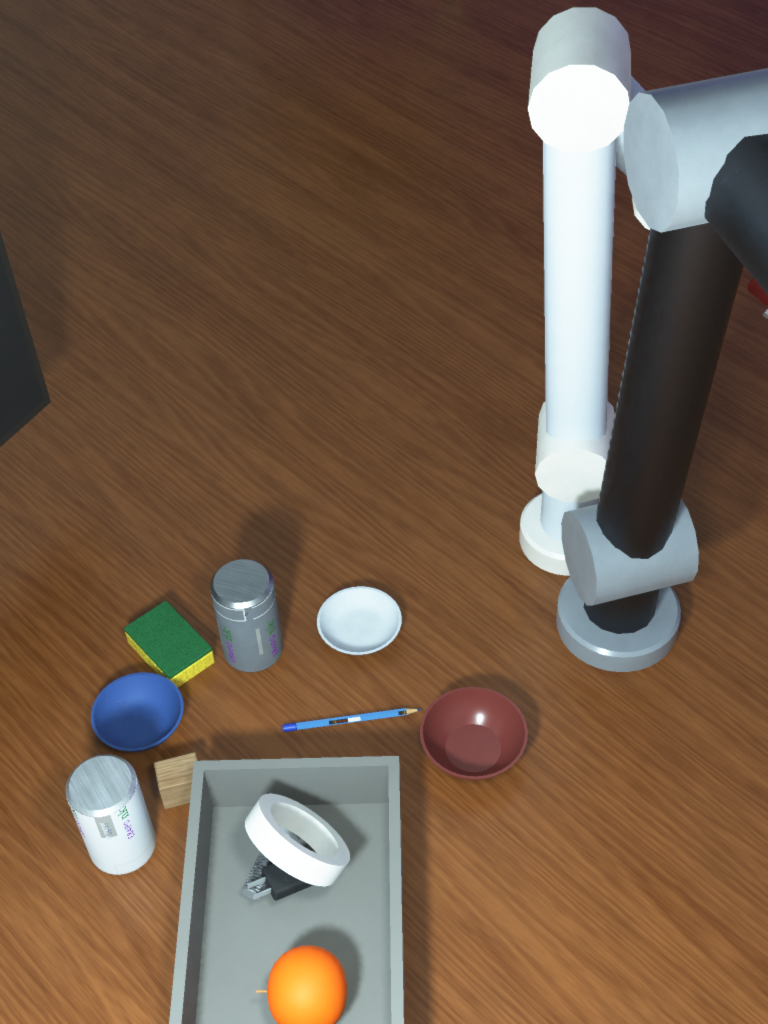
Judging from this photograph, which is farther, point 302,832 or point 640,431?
point 302,832

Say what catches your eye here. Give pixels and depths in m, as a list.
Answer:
- bowl (473, 733): 1.446 m

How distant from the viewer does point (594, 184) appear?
3.981ft

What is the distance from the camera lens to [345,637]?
1.533m

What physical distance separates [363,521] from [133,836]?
494 millimetres

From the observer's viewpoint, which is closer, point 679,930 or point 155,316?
point 679,930

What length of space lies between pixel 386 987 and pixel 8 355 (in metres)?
0.788

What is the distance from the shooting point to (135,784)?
4.226 feet

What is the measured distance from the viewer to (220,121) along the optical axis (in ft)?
7.280

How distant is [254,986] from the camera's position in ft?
4.186

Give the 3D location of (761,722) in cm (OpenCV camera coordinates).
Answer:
(39.4, 21.9, 144.8)

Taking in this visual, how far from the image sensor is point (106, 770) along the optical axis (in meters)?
1.295

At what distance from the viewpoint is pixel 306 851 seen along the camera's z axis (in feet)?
4.101

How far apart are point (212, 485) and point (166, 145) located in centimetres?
73.9

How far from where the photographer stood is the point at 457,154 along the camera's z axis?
2137 millimetres

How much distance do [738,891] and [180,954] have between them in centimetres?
52.8

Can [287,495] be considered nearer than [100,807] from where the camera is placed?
No

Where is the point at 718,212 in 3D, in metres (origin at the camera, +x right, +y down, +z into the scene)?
(0.237, -0.212, 0.983)
